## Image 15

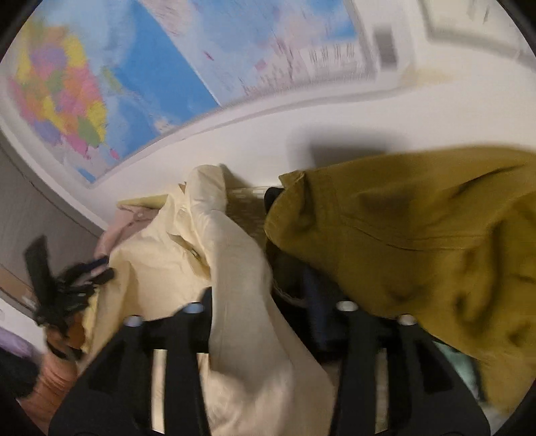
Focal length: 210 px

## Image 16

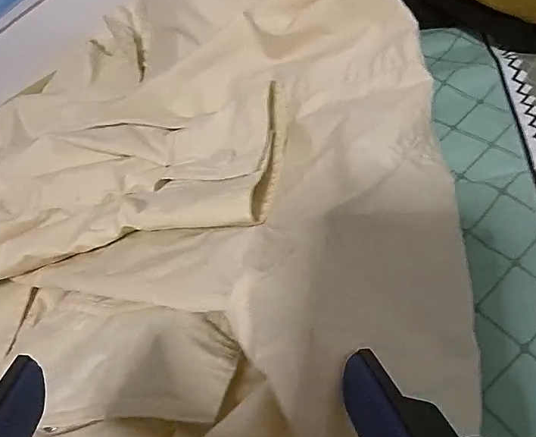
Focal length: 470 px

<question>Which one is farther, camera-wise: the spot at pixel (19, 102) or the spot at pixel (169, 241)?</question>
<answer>spot at pixel (19, 102)</answer>
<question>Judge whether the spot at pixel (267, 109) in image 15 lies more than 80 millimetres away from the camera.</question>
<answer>yep</answer>
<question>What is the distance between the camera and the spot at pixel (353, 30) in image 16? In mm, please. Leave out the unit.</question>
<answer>256</answer>
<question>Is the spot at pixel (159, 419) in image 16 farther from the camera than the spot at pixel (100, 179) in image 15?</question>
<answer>nope</answer>
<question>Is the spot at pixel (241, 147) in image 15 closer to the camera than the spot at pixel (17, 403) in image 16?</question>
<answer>nope</answer>
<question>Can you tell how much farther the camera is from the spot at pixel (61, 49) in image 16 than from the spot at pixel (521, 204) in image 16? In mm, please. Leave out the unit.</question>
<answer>334</answer>
